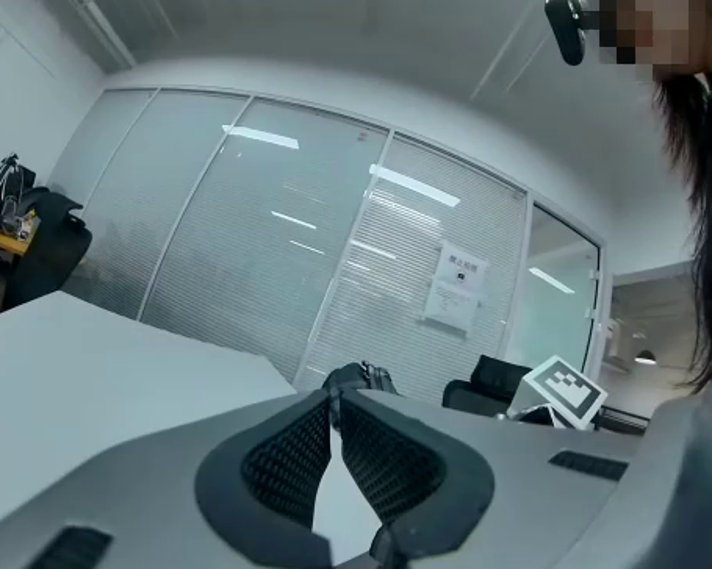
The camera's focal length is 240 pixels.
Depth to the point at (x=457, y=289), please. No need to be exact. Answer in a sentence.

It's about 1.3 m away.

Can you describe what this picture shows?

A wide-angle view past a gripper's dark textured fingers shows an office-like room with a pale tabletop, a glass wall with blinds, and a person at the right edge whose face is blurred.

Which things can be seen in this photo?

A gripper, a white tabletop, black chairs, a glass partition with paper on it, a square black-and-white marker, and part of a person with dark hair.

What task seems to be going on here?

Unclear; the gripper holds nothing obvious

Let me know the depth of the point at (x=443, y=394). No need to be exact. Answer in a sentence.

It's about 1.0 m away.

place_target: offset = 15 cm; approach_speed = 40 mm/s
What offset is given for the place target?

15 cm

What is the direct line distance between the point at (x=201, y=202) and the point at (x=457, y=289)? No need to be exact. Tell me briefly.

roughly 1.6 m

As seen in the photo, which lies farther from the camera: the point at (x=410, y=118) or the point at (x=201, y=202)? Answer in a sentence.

I'd go with the point at (x=410, y=118).

